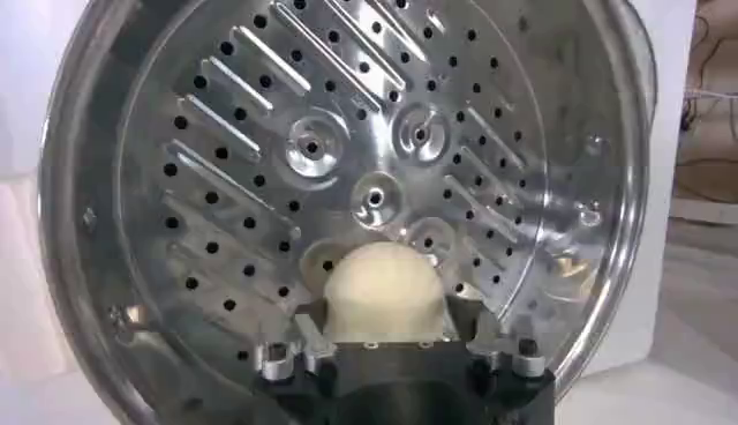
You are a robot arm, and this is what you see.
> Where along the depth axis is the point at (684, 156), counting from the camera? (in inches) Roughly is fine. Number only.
69
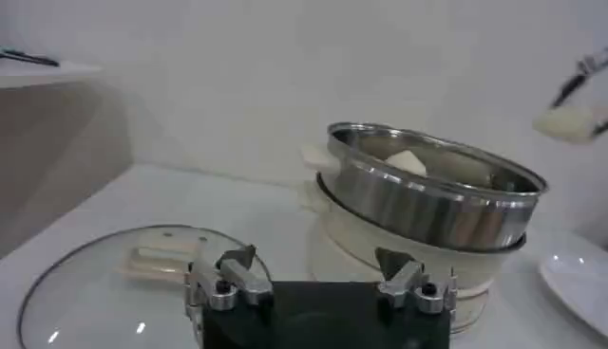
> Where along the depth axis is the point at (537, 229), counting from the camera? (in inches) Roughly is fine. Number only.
32
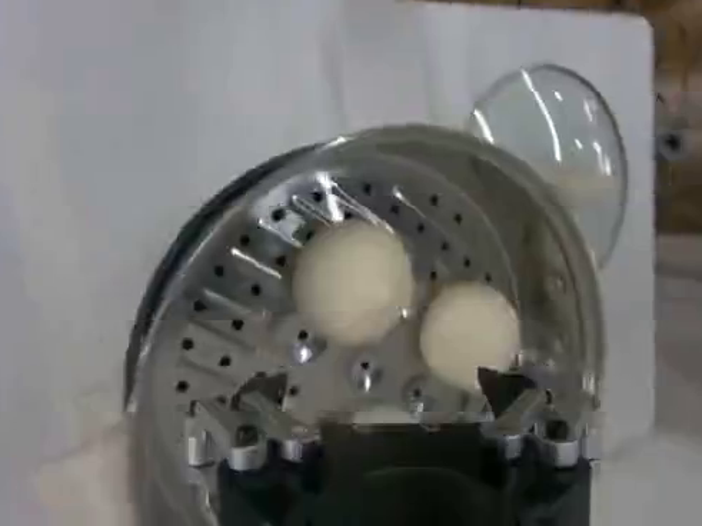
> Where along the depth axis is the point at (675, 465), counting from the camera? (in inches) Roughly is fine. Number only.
25
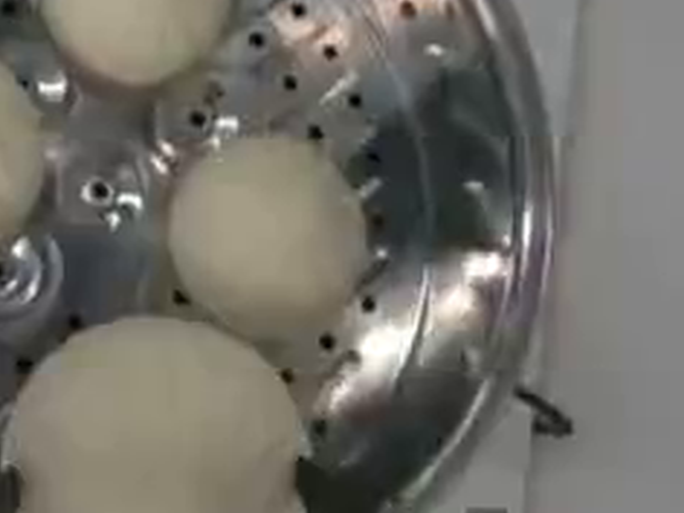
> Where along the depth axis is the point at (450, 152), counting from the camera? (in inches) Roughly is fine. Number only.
15
